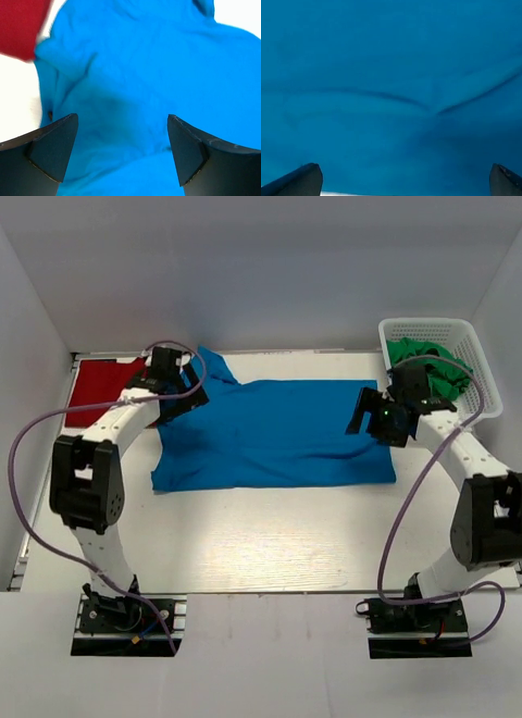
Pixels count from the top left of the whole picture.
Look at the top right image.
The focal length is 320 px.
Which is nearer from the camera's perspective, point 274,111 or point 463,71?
point 463,71

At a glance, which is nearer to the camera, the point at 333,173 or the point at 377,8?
the point at 377,8

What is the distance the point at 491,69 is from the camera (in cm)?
22.0

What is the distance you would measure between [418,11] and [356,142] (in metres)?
0.122

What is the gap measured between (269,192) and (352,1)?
0.597ft

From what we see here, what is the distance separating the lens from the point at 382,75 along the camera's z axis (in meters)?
0.255

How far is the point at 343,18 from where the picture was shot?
0.848 feet

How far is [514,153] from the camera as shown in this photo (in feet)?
0.733

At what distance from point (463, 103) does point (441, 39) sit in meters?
0.049

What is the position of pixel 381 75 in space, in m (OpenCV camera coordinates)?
(-0.008, -0.018, 0.256)

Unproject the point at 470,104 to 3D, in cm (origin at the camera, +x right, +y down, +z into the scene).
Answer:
(5.9, 0.5, 23.0)

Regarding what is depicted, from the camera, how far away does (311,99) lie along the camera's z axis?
0.944 feet

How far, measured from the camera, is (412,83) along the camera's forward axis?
246 millimetres

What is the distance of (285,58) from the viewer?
0.951 feet

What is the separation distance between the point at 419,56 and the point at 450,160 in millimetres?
85

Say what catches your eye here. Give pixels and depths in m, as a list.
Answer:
- blue t-shirt (387,58): 0.251 m

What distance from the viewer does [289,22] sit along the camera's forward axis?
28.0 cm
